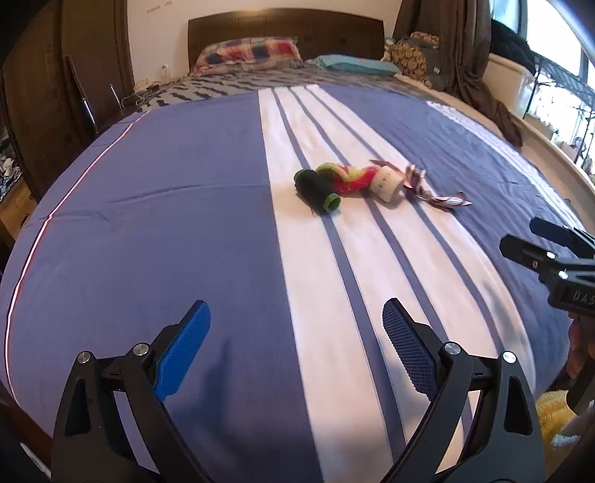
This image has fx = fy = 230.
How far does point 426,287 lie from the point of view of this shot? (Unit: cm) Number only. 16.0
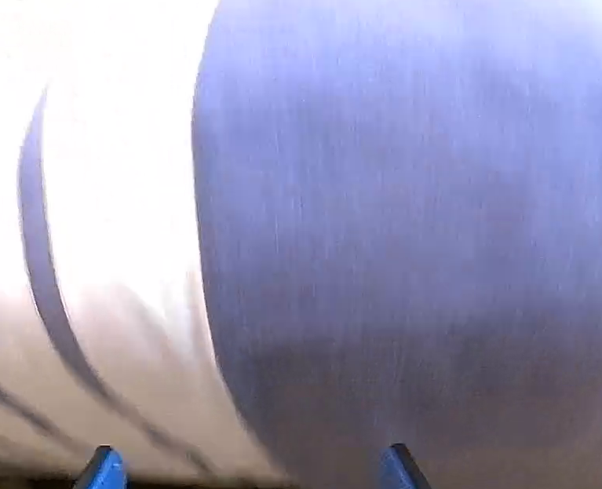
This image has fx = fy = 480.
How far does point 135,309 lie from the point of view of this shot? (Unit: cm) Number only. 11.8
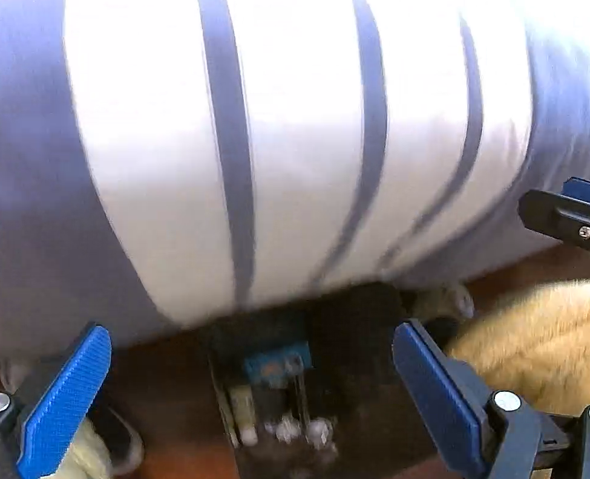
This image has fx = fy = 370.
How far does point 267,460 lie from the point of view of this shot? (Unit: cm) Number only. 44.7
